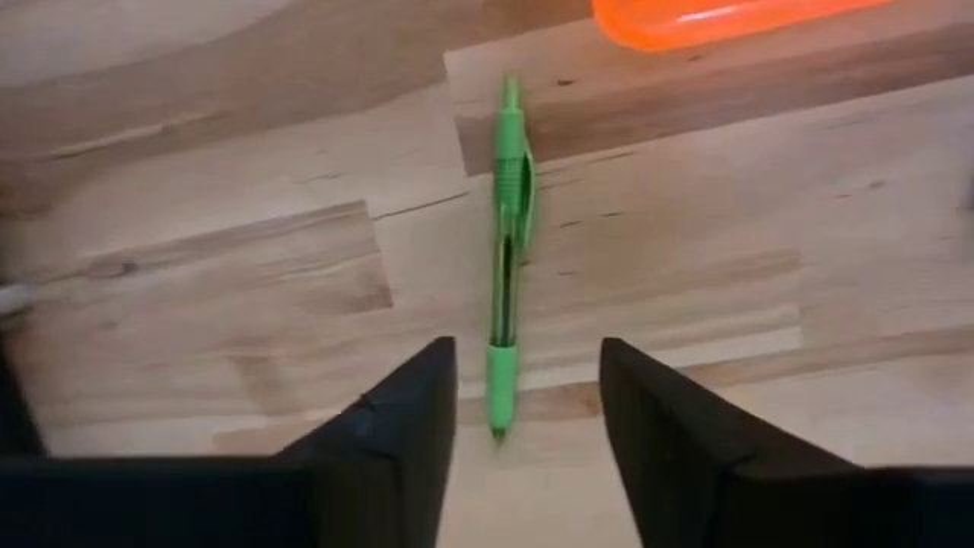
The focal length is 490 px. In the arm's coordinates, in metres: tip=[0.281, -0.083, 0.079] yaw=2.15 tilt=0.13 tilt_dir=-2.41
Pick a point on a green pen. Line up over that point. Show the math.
Green pen: pixel (507, 267)
Going straight down, the gripper lands at: (522, 281)
Offset right in the picture: about -0.006 m
Offset up in the picture: about 0.006 m
Picture right, in the arm's axes = (cos(yaw), sin(yaw)) = (cos(2.15), sin(2.15)) = (-0.547, 0.837)
Picture up, in the arm's axes = (-sin(yaw), cos(yaw)) = (-0.837, -0.547)
Move = offset right * picture right + offset up * picture up = -0.006 * (-0.547, 0.837) + 0.006 * (-0.837, -0.547) = (-0.002, -0.008) m
Target = tip + move = (0.281, -0.083) + (-0.002, -0.008) = (0.279, -0.091) m
Length of the move = sqrt((-0.002)^2 + (-0.008)^2) = 0.008 m
Lined up already (within 0.02 m)? 0.008 < 0.02, so yes
